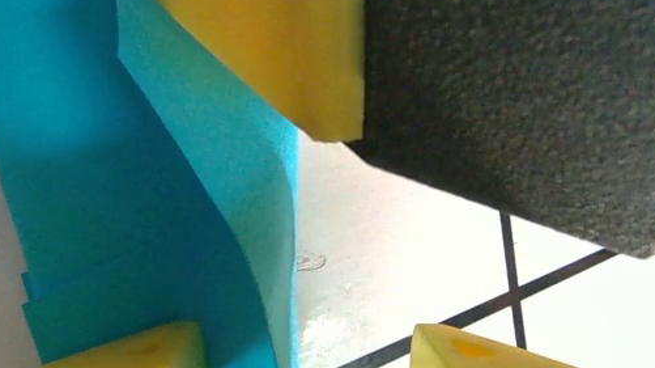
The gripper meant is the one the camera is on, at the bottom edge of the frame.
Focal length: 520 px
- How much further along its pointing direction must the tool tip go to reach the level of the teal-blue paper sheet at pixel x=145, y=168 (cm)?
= 0.9
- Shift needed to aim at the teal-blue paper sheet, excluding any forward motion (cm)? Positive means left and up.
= 2.7, 3.2
